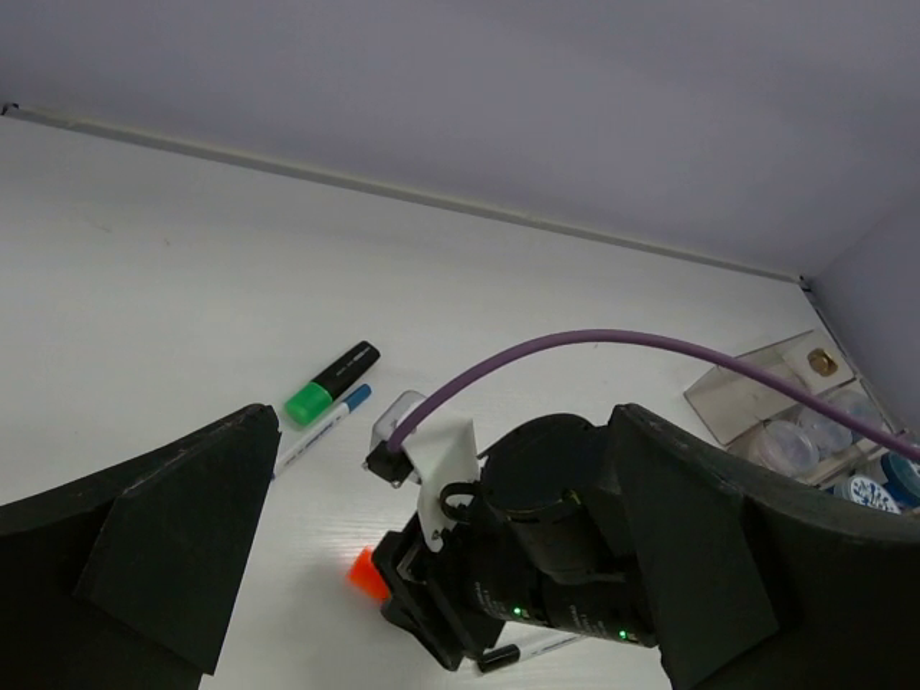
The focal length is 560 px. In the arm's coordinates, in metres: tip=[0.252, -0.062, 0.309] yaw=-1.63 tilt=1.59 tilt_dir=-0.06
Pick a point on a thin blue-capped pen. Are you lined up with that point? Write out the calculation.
Thin blue-capped pen: at (319, 426)
Spot straight below the gripper: (303, 655)
Offset right in the picture ≈ -0.017 m, after correcting for the viewing angle (in raw pixels, the point is right of the landing spot)
Offset up in the picture ≈ 0.166 m
Picture right, in the arm's axes = (cos(yaw), sin(yaw)) = (cos(-1.63), sin(-1.63)) = (-0.059, -0.998)
Picture up, in the arm's axes = (-sin(yaw), cos(yaw)) = (0.998, -0.059)
Move = offset right × picture right + offset up × picture up = -0.017 × (-0.059, -0.998) + 0.166 × (0.998, -0.059) = (0.167, 0.007) m
Target = tip + move = (0.252, -0.062) + (0.167, 0.007) = (0.419, -0.055) m
Length of the move = √(0.167² + 0.007²) = 0.167 m
Lined up (within 0.02 m)? 0.167 ≥ 0.02, so no
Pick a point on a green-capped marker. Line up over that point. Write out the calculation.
Green-capped marker: at (331, 383)
Spot straight below the gripper: (303, 655)
Offset right in the picture ≈ -0.014 m, after correcting for the viewing angle (in raw pixels, the point is right of the landing spot)
Offset up in the picture ≈ 0.208 m
Picture right, in the arm's axes = (cos(yaw), sin(yaw)) = (cos(-1.63), sin(-1.63)) = (-0.059, -0.998)
Picture up, in the arm's axes = (-sin(yaw), cos(yaw)) = (0.998, -0.059)
Move = offset right × picture right + offset up × picture up = -0.014 × (-0.059, -0.998) + 0.208 × (0.998, -0.059) = (0.208, 0.002) m
Target = tip + move = (0.252, -0.062) + (0.208, 0.002) = (0.460, -0.060) m
Length of the move = √(0.208² + 0.002²) = 0.208 m
Lined up before the move (within 0.02 m)? 0.208 ≥ 0.02, so no
